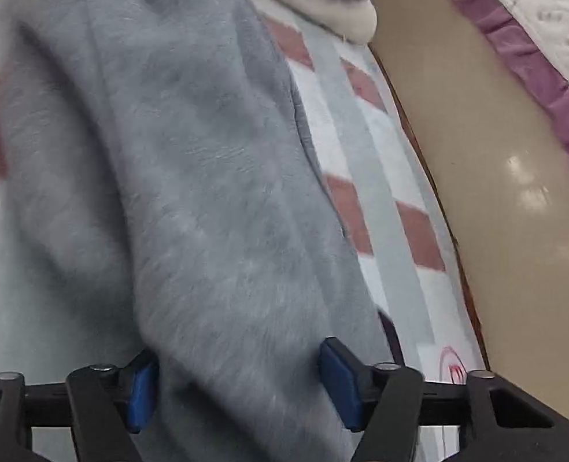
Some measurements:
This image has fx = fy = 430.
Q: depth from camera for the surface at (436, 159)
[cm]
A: Around 47.3 centimetres.
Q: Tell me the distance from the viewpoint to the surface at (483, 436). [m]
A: Around 0.063 metres.
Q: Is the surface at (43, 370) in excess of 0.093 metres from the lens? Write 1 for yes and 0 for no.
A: 1
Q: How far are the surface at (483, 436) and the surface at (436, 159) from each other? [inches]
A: Around 17.7 inches.
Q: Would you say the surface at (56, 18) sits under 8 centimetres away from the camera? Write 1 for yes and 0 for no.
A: 0
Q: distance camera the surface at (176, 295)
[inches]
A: Around 4.4 inches.
